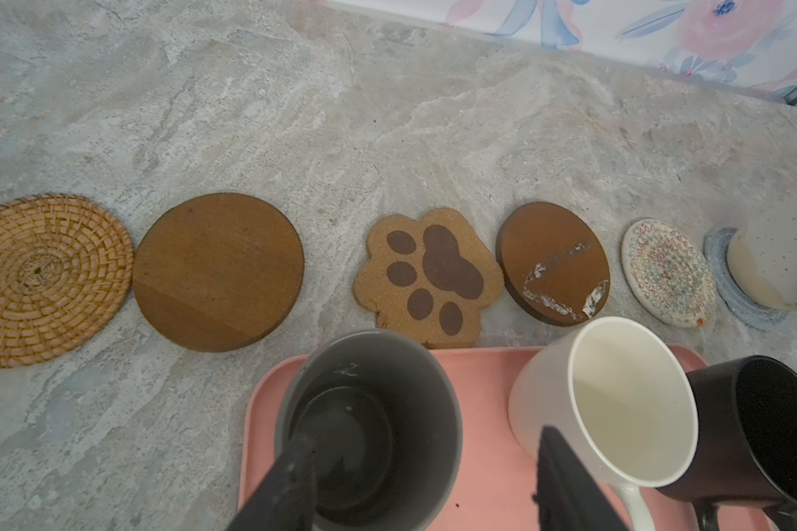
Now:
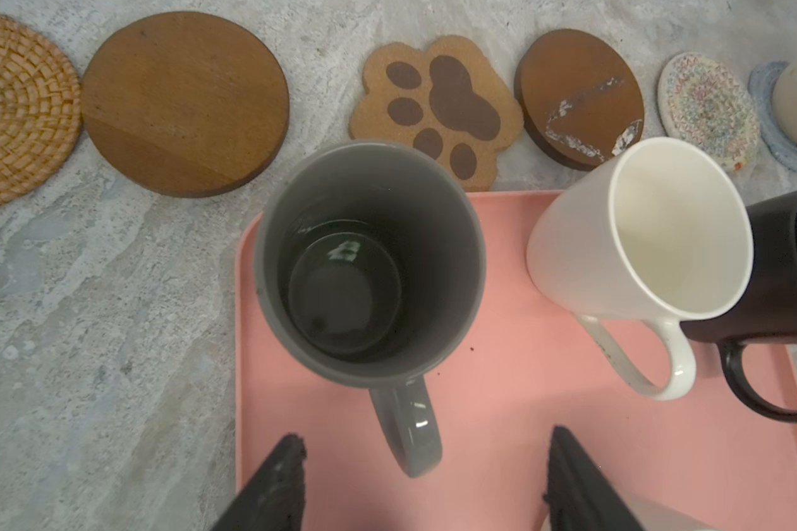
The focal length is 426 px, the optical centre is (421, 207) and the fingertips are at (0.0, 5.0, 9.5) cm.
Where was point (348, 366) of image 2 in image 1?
[339, 528]
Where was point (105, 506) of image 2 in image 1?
out of view
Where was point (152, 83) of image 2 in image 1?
[193, 253]
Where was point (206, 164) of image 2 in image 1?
[230, 323]
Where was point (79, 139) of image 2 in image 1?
[125, 299]
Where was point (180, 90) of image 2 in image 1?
[215, 258]
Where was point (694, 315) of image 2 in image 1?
[648, 483]
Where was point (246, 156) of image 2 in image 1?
[263, 315]
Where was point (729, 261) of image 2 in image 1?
[677, 430]
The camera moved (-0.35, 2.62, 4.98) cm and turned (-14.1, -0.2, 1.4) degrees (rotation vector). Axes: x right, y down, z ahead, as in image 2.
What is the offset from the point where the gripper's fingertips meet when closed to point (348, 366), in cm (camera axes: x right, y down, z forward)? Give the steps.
In image 1: (339, 528)
Lens distortion: small, but non-square pixels can throw off triangulation
Depth: about 14.7 cm
Right of the camera: about -2.5 cm
Down from the camera: about 5.1 cm
Offset = (right, down, depth) - fingertips = (-2.5, 5.1, 14.7) - (0.0, 5.0, 9.5) = (-2.5, 0.1, 5.2) cm
Between the fingers? no
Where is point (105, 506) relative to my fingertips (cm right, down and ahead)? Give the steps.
In image 1: out of view, so can't triangulate
Depth: about 19.7 cm
Right of the camera: about -14.6 cm
Down from the camera: about 13.0 cm
Offset = (right, down, depth) - fingertips = (-14.6, 13.0, 19.7) - (0.0, 5.0, 9.5) = (-14.6, 8.0, 10.2) cm
Between the fingers? no
